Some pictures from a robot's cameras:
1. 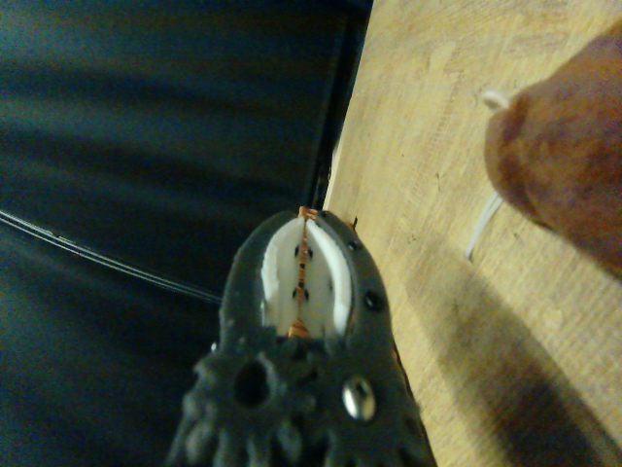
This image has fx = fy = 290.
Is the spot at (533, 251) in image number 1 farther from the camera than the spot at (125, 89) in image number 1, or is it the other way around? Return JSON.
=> {"result": "spot at (125, 89) in image number 1"}
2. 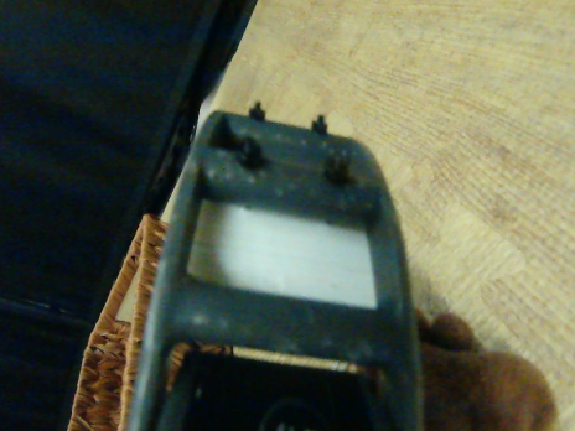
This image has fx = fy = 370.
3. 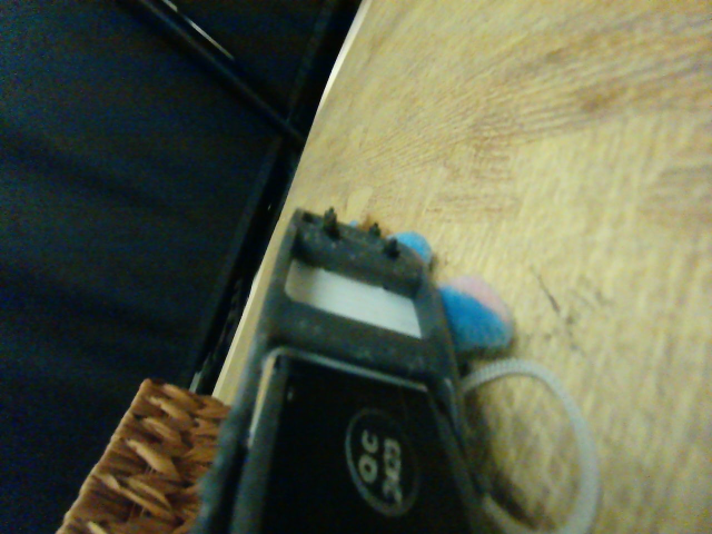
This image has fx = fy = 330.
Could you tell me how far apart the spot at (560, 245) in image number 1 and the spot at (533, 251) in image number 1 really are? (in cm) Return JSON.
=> {"result_cm": 1.0}
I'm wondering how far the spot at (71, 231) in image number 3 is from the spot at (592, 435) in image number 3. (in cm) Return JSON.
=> {"result_cm": 59.7}
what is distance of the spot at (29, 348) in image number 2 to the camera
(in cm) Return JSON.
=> {"result_cm": 63.8}
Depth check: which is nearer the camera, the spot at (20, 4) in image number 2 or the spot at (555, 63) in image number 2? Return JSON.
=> {"result": "spot at (555, 63) in image number 2"}
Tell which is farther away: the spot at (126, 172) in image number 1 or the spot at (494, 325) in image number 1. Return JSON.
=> {"result": "spot at (126, 172) in image number 1"}
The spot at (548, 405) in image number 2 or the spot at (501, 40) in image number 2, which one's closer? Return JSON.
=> {"result": "spot at (548, 405) in image number 2"}
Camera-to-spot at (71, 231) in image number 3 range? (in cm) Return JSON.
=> {"result_cm": 49.7}
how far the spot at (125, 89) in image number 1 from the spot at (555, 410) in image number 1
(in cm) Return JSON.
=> {"result_cm": 69.9}
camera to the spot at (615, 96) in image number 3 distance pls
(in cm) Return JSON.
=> {"result_cm": 6.6}
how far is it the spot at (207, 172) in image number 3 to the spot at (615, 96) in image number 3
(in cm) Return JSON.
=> {"result_cm": 54.9}
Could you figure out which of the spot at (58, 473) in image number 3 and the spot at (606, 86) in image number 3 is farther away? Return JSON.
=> {"result": "spot at (58, 473) in image number 3"}
